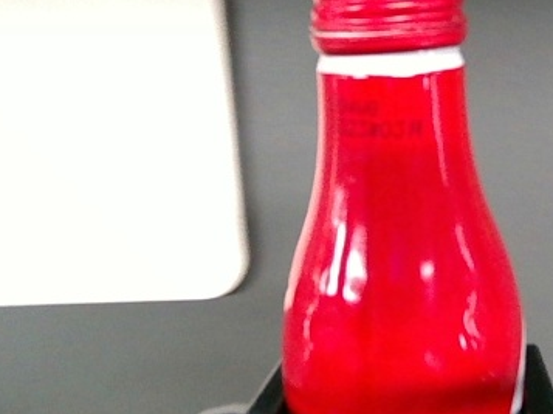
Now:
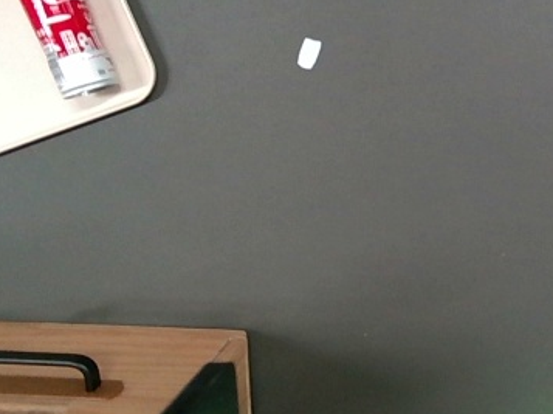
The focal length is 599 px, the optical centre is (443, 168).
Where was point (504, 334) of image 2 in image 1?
out of view
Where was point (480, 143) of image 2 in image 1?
out of view
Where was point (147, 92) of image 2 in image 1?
[235, 288]
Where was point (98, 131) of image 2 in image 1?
[156, 312]
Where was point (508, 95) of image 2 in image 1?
out of view
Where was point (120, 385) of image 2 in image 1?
out of view
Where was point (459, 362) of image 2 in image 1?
out of view
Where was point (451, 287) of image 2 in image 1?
out of view
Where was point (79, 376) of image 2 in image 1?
out of view
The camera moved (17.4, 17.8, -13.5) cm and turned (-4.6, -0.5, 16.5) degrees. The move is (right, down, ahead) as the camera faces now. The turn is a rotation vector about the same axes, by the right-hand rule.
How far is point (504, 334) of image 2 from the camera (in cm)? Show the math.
Same point in image 1: out of view, so can't triangulate
Depth: about 66.9 cm
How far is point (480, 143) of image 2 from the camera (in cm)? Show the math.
Same point in image 1: out of view, so can't triangulate
Depth: about 62.6 cm
